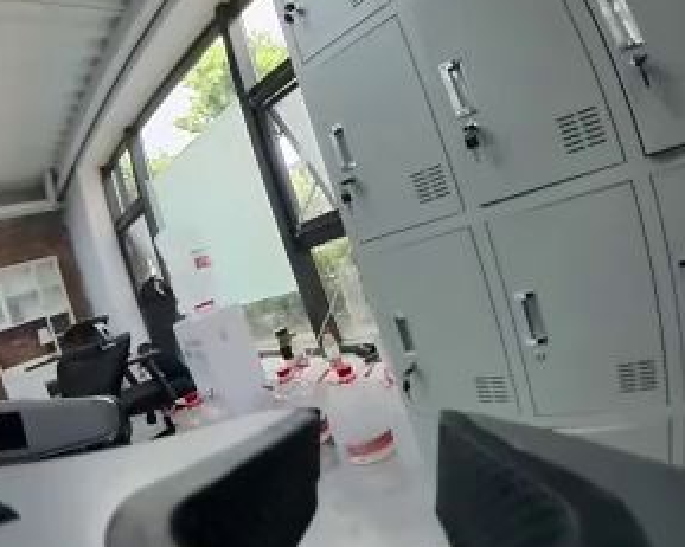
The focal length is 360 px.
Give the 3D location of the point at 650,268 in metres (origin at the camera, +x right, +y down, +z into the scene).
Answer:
(0.495, 0.001, 0.465)

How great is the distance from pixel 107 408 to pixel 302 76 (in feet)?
2.680

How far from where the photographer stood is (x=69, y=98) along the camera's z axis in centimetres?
260.4

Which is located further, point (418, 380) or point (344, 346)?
point (344, 346)

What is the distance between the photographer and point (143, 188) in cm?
301.5

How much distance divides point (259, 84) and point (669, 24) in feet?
6.244

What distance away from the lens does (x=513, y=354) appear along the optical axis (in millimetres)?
653

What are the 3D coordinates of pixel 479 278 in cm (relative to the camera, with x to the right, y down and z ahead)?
(26.2, 1.2, 65.6)

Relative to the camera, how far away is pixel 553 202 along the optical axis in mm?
537

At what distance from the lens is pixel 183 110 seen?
2.465m

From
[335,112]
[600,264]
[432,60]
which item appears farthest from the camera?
[335,112]

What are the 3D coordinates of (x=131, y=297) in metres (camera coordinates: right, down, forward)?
(-2.277, 0.282, 3.623)

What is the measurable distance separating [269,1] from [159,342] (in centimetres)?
223.1

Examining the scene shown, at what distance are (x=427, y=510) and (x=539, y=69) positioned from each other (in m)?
1.315

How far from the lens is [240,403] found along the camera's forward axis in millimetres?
1763

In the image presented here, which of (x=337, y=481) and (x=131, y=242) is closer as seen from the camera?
(x=337, y=481)

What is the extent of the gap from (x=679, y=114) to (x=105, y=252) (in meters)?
4.361

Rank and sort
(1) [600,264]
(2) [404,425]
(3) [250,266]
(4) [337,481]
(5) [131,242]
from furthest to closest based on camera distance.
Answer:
(5) [131,242] > (3) [250,266] > (4) [337,481] > (2) [404,425] > (1) [600,264]

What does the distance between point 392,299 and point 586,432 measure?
489 mm

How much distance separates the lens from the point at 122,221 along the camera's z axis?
351.4cm

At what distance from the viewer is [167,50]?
83.51 inches

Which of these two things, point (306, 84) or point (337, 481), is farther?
point (337, 481)

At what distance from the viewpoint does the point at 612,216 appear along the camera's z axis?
484 mm
